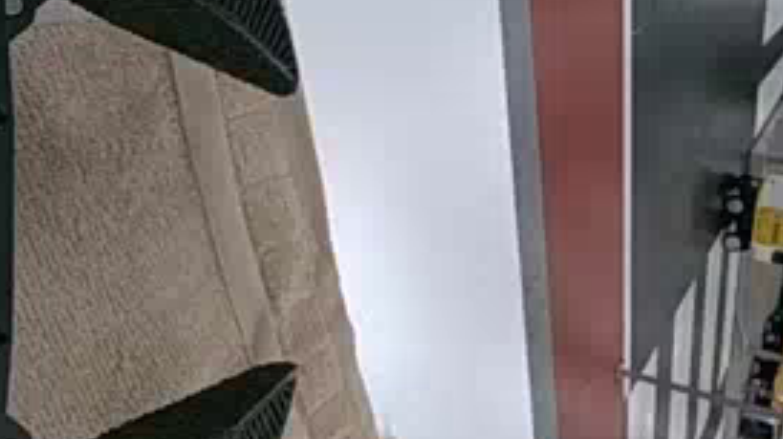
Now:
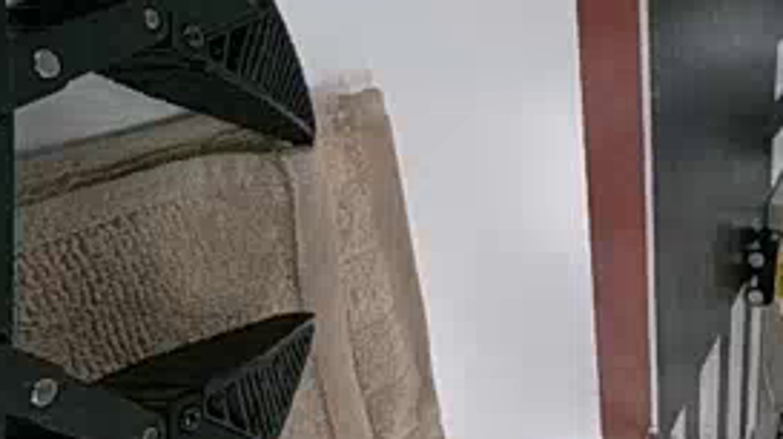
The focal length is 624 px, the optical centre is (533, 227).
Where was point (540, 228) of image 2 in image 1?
[455, 119]
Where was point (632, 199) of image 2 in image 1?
[610, 139]
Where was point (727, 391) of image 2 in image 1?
[701, 333]
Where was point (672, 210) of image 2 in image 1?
[651, 153]
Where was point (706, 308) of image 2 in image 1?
[683, 252]
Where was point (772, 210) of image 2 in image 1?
[754, 158]
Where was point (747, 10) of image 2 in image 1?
out of view
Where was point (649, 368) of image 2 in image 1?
[623, 307]
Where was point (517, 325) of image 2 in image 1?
[429, 211]
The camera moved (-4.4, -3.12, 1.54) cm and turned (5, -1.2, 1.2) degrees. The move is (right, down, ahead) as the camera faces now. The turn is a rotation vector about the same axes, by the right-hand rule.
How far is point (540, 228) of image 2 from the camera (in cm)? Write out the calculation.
Same point in image 1: (455, 119)
Lens distortion: small
Corrected for the turn = (455, 119) rotated by (-5, 1.2, -1.2) degrees = (467, 176)
Shift in x = 467 - 540 = -73 px
Pixels from centre = 467 - 533 = -66 px
Depth = (focal length × move right - pixels from centre × move ahead) / shift = (624 × (-4.4) - (-66) × 1.54) / (-73) = (-2745.6 - (-101.64)) / (-73) = -2643.96 / (-73) = 36.2 cm
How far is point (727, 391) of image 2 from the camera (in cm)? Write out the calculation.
Same point in image 1: (701, 333)
Lens distortion: small
Corrected for the turn = (701, 333) rotated by (-5, 1.2, -1.2) degrees = (721, 387)
Shift in x = 721 - 727 = -6 px, too small to triangulate
Estimated depth ≈ 527.4 cm
